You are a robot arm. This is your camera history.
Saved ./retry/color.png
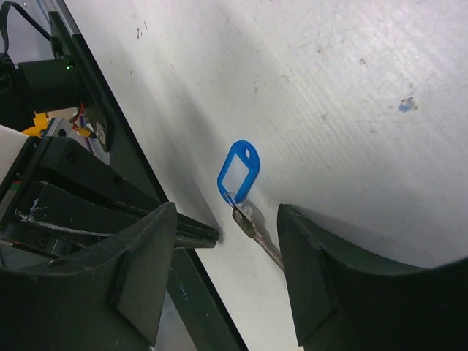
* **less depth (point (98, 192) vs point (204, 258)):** Point (98, 192)
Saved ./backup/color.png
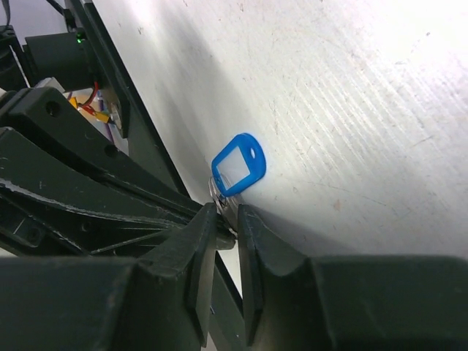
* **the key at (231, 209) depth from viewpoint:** 158 millimeters
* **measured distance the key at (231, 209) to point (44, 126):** 98 millimeters
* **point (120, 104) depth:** 290 millimeters
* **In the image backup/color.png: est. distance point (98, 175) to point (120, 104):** 171 millimeters
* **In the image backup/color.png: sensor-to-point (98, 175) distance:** 142 millimeters
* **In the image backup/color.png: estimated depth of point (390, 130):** 72 millimeters
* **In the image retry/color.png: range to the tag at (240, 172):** 173 millimeters
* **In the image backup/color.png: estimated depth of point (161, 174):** 276 millimeters
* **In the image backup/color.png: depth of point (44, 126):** 127 millimeters
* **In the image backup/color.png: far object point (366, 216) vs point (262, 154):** Point (262, 154)
